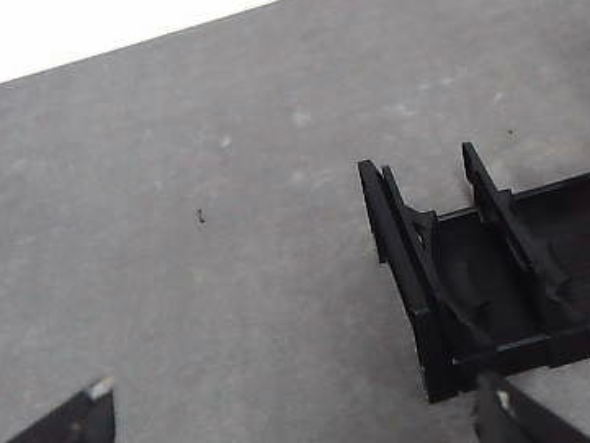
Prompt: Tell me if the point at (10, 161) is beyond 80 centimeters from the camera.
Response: no

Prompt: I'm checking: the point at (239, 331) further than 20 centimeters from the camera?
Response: yes

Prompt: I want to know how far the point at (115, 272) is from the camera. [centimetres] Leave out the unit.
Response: 52.4

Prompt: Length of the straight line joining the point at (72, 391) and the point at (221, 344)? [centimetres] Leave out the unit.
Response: 9.6

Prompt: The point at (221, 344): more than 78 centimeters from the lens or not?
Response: no

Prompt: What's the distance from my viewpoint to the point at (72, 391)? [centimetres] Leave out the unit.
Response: 45.9

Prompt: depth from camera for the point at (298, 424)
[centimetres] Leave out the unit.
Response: 41.0

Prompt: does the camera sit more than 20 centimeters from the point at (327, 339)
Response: yes

